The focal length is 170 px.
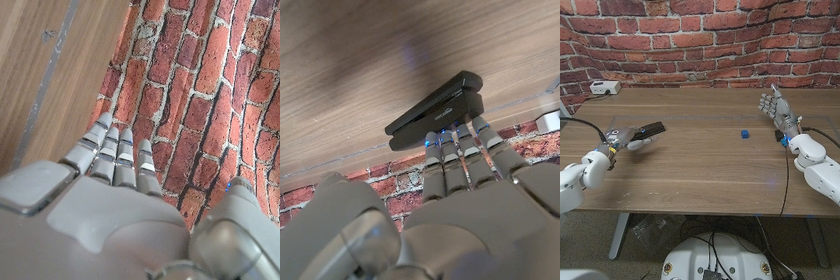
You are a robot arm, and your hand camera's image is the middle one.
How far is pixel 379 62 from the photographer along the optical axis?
0.423 ft

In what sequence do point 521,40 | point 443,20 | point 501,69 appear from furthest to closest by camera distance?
1. point 501,69
2. point 521,40
3. point 443,20

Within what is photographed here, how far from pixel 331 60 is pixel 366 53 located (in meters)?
0.02

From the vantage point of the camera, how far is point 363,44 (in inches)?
4.40

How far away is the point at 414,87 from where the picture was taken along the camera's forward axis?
16.6cm

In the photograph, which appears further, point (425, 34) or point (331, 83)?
point (331, 83)

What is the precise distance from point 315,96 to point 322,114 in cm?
3.1

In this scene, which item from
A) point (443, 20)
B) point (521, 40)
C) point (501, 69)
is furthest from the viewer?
point (501, 69)

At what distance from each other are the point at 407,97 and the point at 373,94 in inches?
1.37

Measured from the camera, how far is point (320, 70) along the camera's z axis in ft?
0.41

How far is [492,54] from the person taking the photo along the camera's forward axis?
0.14m

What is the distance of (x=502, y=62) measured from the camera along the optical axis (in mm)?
156

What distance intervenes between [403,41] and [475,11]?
0.155 feet

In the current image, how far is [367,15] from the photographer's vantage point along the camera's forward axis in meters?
0.10

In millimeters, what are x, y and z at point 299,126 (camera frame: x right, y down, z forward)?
(-128, -13, 195)

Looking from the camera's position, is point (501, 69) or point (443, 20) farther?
point (501, 69)

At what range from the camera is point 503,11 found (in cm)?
10.7

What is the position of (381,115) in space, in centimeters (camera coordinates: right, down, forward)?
(-4.4, -2.6, 20.8)

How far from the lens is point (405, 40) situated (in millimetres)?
114

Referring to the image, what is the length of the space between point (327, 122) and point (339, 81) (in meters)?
0.07

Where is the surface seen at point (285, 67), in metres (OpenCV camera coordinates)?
(-0.086, -0.042, 0.119)

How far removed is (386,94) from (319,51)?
2.58 inches
